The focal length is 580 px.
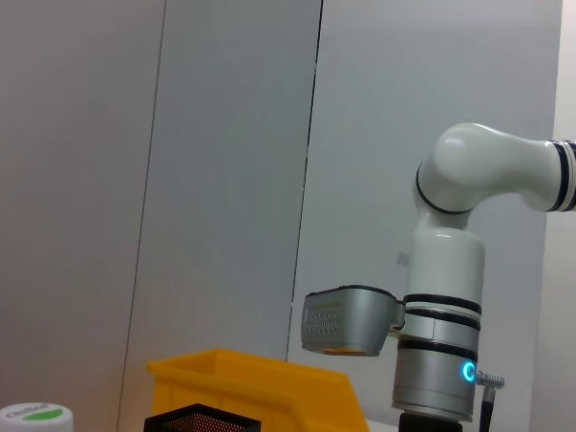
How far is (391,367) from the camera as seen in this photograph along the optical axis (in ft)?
3.143

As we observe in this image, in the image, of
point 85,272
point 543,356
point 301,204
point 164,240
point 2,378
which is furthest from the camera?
point 543,356

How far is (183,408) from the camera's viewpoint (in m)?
0.516

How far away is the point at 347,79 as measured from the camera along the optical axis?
40.56 inches

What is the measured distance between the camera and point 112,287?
65.3 centimetres

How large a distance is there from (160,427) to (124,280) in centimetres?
24.4

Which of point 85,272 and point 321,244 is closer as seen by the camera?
point 85,272

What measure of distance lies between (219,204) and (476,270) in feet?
1.390

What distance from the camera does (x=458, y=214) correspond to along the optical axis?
19.75 inches

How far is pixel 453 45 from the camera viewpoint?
0.965m

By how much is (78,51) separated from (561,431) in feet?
6.840

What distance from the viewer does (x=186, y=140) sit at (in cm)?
75.0

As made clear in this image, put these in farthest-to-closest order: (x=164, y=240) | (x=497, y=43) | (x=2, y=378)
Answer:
(x=497, y=43) → (x=164, y=240) → (x=2, y=378)

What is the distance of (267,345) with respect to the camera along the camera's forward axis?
97.2 centimetres

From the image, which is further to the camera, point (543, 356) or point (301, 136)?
point (543, 356)

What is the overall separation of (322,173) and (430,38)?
0.938ft

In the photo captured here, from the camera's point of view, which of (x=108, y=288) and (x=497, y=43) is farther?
(x=497, y=43)

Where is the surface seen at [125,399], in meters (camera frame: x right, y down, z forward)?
(-0.191, 0.217, 0.685)

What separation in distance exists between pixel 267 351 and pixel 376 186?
0.333m

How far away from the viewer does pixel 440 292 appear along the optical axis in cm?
47.3

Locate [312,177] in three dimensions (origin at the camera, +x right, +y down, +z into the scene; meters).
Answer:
(0.044, -0.069, 1.039)

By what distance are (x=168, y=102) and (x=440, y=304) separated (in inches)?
16.54

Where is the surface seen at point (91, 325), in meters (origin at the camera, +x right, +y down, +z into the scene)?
(-0.213, 0.119, 0.630)
